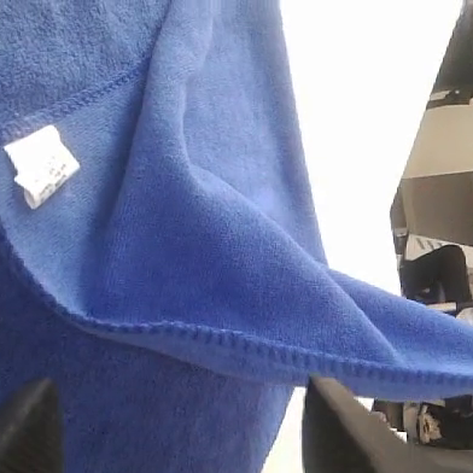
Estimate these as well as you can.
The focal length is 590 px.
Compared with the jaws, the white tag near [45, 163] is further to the left in the image.
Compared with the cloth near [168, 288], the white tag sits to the left in the photo.
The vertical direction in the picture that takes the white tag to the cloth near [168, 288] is down.
